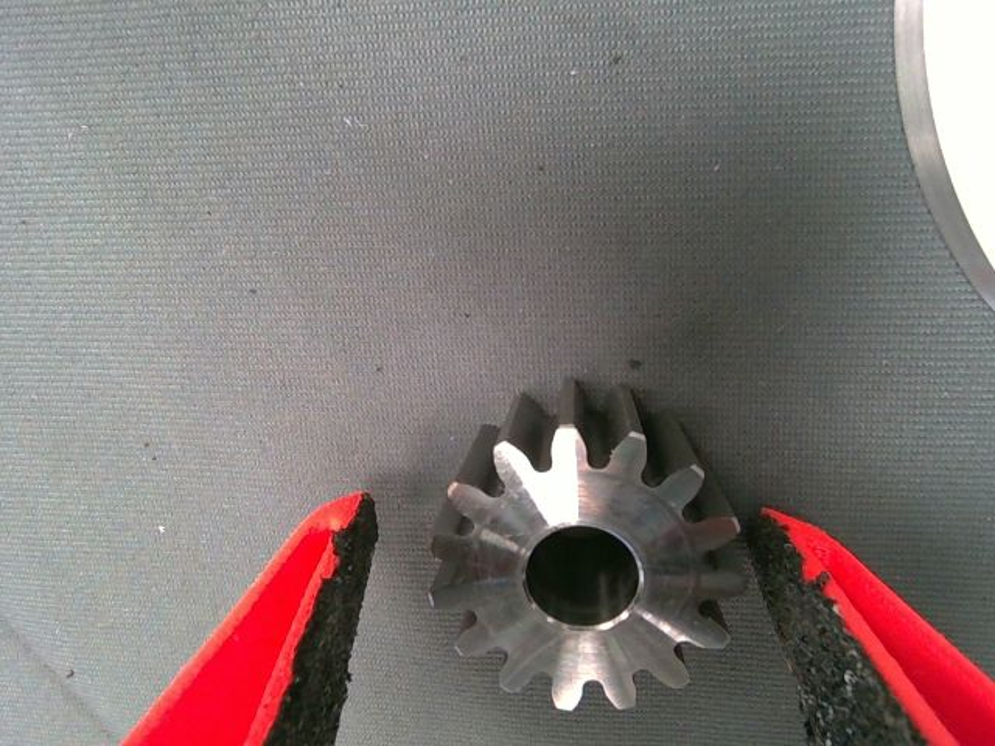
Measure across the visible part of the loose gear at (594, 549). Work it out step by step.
Real size ≈ 4.1 cm
Edge pixels: (448, 499), (729, 596)
Size in pixels = √((729 - 448)² + (596 - 499)²) = 297 px
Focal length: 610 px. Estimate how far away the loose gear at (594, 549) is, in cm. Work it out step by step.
Depth = focal length × real size / size in pixels = 610 × 4.1 / 297 = 8.4 cm
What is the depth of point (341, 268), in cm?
9.7
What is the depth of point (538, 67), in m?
0.09
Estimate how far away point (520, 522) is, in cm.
8.1
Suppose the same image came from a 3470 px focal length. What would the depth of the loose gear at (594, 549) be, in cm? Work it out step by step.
Depth = focal length × real size / size in pixels = 3470 × 4.1 / 297 = 47.9 cm
